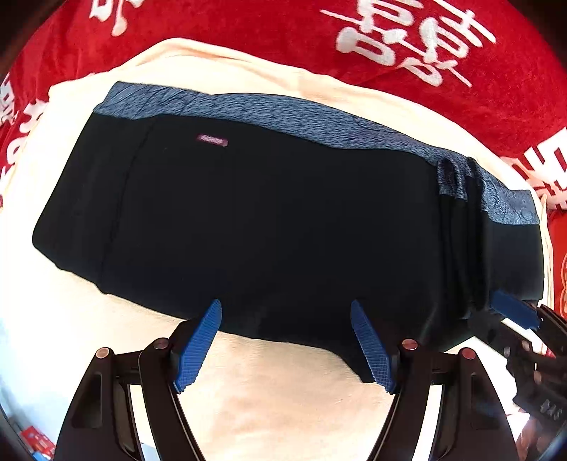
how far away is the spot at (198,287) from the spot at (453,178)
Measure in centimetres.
Somewhere around 23.7 centimeters.
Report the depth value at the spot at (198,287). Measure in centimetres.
Close to 14.3 centimeters.
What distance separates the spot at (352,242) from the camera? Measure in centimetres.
The depth is 15.4 centimeters.
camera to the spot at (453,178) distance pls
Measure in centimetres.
Around 15.4 centimeters.
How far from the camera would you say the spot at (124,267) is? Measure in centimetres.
Looks like 13.7 centimeters.
